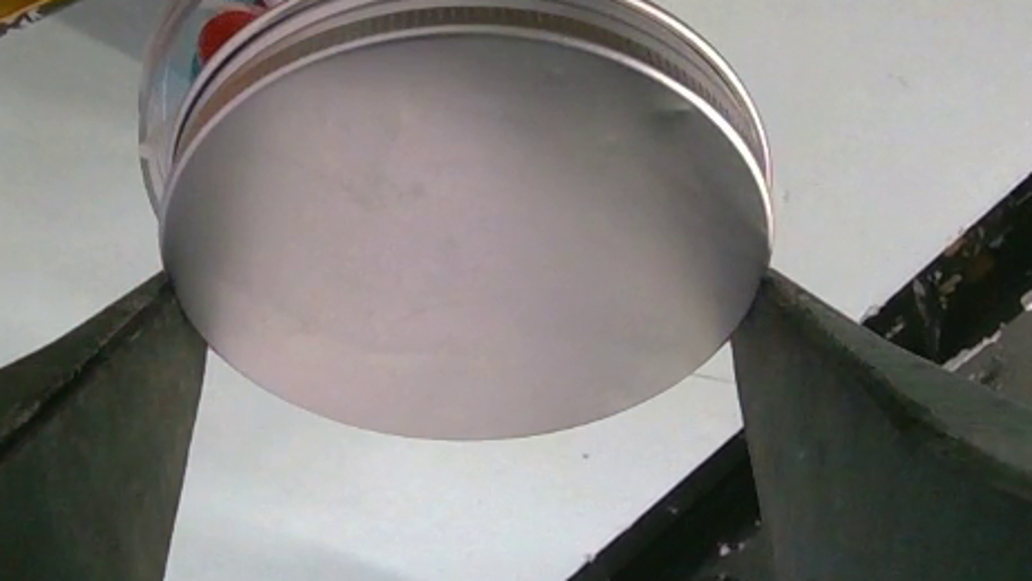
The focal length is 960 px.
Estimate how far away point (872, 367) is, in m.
0.098
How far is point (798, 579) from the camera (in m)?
0.113
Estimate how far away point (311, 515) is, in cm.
28.7
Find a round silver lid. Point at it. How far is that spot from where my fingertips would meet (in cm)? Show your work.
Where the fingertips would meet: at (475, 280), depth ≈ 14.9 cm
Round silver lid: at (467, 217), depth ≈ 11.8 cm
Ahead = object depth − fingertip depth = 11.8 − 14.9 = -3.1 cm
Right of the fingertips ≈ 0.0 cm
Down from the fingertips ≈ -1.1 cm
Total distance = √(ahead² + right² + down²) = √((-3.1)² + 0.0² + (-1.1)²) = 3.3 cm
